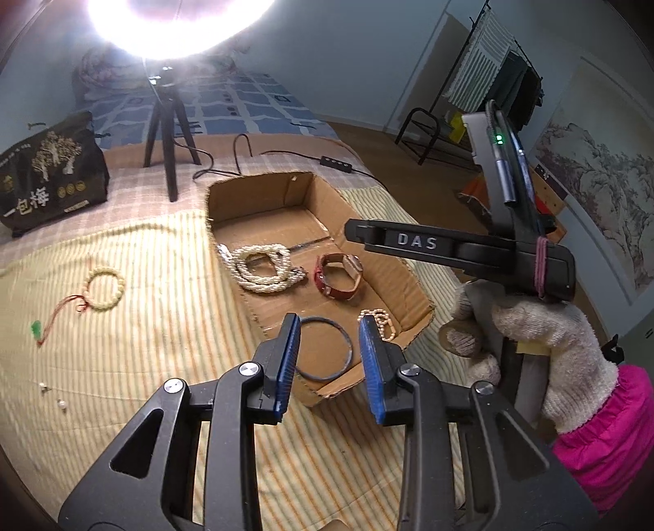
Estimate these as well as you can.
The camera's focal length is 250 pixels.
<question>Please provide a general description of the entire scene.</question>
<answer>A gripper with two dark jaws reaches towards an open cardboard box holding bracelet-like items and other looped objects, set on a striped cloth. A gloved hand on the right holds a black device, while a lit lamp on a stand and a dark printed bag appear on the left. Clothes on a rack and a wall picture of a tree are visible in the background.</answer>
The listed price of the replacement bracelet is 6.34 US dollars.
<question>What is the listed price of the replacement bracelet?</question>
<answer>The listed price of the replacement bracelet is 6.34 US dollars.</answer>
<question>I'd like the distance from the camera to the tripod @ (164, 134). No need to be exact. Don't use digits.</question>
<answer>twenty-eight centimetres</answer>
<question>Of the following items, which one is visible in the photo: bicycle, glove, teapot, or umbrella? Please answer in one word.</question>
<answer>Glove</answer>
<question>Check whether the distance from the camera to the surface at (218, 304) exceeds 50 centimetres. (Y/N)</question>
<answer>N</answer>
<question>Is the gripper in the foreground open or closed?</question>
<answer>It is open.</answer>
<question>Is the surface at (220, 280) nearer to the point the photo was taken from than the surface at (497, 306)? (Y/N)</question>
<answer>N</answer>
